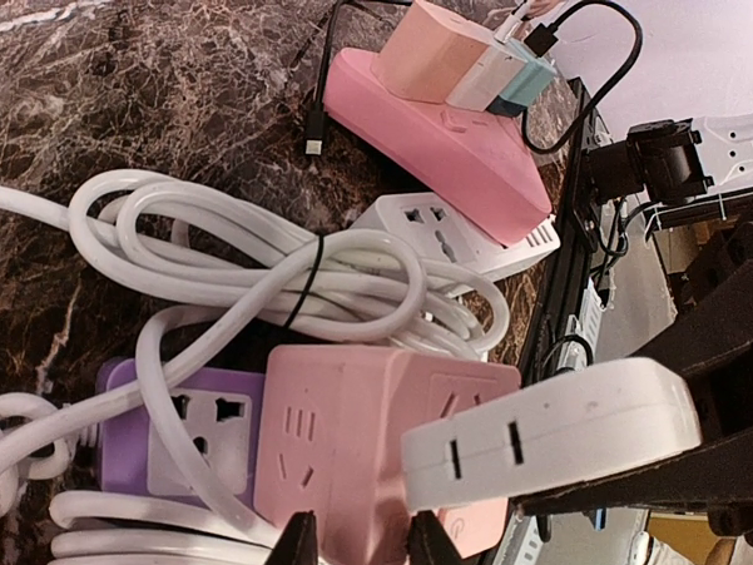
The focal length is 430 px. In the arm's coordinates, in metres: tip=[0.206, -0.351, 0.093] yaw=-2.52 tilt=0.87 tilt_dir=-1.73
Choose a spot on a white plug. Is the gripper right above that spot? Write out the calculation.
White plug: at (422, 218)
Where the gripper would land: (367, 530)
Error right in the picture ~ 0.078 m
Error up in the picture ~ 0.107 m
Picture right, in the arm's axes = (cos(yaw), sin(yaw)) = (cos(-2.52), sin(-2.52)) = (-0.813, -0.582)
Picture up, in the arm's axes = (-sin(yaw), cos(yaw)) = (0.582, -0.813)
Move = error right * picture right + error up * picture up = 0.078 * (-0.813, -0.582) + 0.107 * (0.582, -0.813) = (-0.001, -0.132) m
Target = tip + move = (0.206, -0.351) + (-0.001, -0.132) = (0.205, -0.483) m
Length of the move = sqrt((-0.001)**2 + (-0.132)**2) = 0.132 m
Lined up (within 0.02 m)? 0.132 >= 0.02, so no
